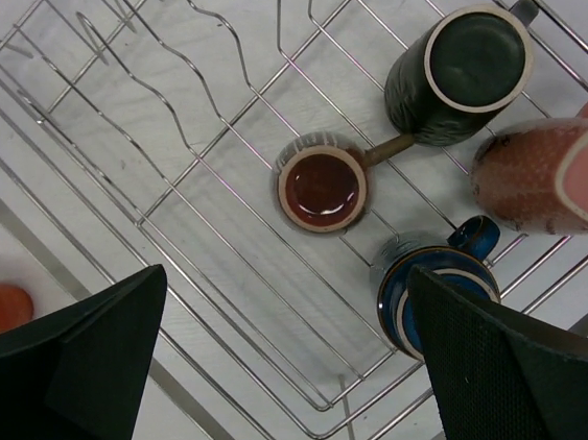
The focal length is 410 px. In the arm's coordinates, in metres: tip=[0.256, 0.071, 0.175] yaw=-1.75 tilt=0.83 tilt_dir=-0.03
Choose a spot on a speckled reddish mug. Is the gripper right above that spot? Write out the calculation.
Speckled reddish mug: at (540, 174)
Going straight down, the gripper lands at: (319, 223)
Offset right in the image ≈ 0.110 m
Offset up in the image ≈ 0.033 m
Image right, in the arm's axes = (cos(yaw), sin(yaw)) = (cos(-1.75), sin(-1.75)) = (-0.178, -0.984)
Image up, in the arm's axes = (-sin(yaw), cos(yaw)) = (0.984, -0.178)
Move = offset right * image right + offset up * image up = 0.110 * (-0.178, -0.984) + 0.033 * (0.984, -0.178) = (0.013, -0.114) m
Target = tip + move = (0.256, 0.071) + (0.013, -0.114) = (0.269, -0.043) m
Distance to move = sqrt(0.013^2 + (-0.114)^2) = 0.115 m
Lined up (within 0.02 m)? 0.115 >= 0.02, so no
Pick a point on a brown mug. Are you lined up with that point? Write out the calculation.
Brown mug: at (323, 188)
Going straight down, the gripper lands at: (319, 223)
Offset right in the image ≈ 0.010 m
Offset up in the image ≈ 0.026 m
Image right, in the arm's axes = (cos(yaw), sin(yaw)) = (cos(-1.75), sin(-1.75)) = (-0.178, -0.984)
Image up, in the arm's axes = (-sin(yaw), cos(yaw)) = (0.984, -0.178)
Move = offset right * image right + offset up * image up = 0.010 * (-0.178, -0.984) + 0.026 * (0.984, -0.178) = (0.024, -0.014) m
Target = tip + move = (0.256, 0.071) + (0.024, -0.014) = (0.280, 0.057) m
Distance to move = sqrt(0.024^2 + (-0.014)^2) = 0.028 m
Lined up (within 0.02 m)? 0.028 >= 0.02, so no
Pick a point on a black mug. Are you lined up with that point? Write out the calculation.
Black mug: at (456, 74)
Going straight down, the gripper lands at: (319, 223)
Offset right in the image ≈ 0.072 m
Offset up in the image ≈ 0.079 m
Image right, in the arm's axes = (cos(yaw), sin(yaw)) = (cos(-1.75), sin(-1.75)) = (-0.178, -0.984)
Image up, in the arm's axes = (-sin(yaw), cos(yaw)) = (0.984, -0.178)
Move = offset right * image right + offset up * image up = 0.072 * (-0.178, -0.984) + 0.079 * (0.984, -0.178) = (0.065, -0.085) m
Target = tip + move = (0.256, 0.071) + (0.065, -0.085) = (0.321, -0.014) m
Distance to move = sqrt(0.065^2 + (-0.085)^2) = 0.107 m
Lined up (within 0.02 m)? 0.107 >= 0.02, so no
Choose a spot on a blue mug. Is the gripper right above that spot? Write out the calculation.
Blue mug: at (396, 279)
Going straight down, the gripper lands at: (319, 223)
Offset right in the image ≈ 0.047 m
Offset up in the image ≈ -0.021 m
Image right, in the arm's axes = (cos(yaw), sin(yaw)) = (cos(-1.75), sin(-1.75)) = (-0.178, -0.984)
Image up, in the arm's axes = (-sin(yaw), cos(yaw)) = (0.984, -0.178)
Move = offset right * image right + offset up * image up = 0.047 * (-0.178, -0.984) + (-0.021) * (0.984, -0.178) = (-0.029, -0.043) m
Target = tip + move = (0.256, 0.071) + (-0.029, -0.043) = (0.227, 0.028) m
Distance to move = sqrt((-0.029)^2 + (-0.043)^2) = 0.052 m
Lined up (within 0.02 m)? 0.052 >= 0.02, so no
